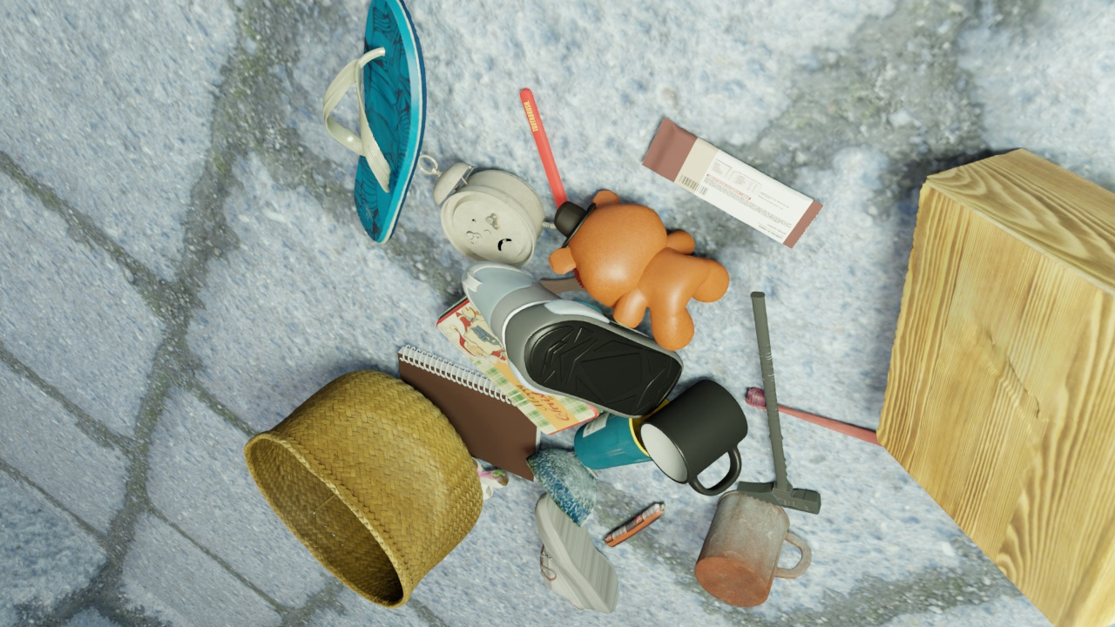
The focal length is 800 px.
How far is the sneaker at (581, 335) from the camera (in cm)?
83.4
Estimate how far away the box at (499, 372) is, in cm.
94.5
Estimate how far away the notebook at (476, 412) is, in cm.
109.6
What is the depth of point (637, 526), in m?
1.080
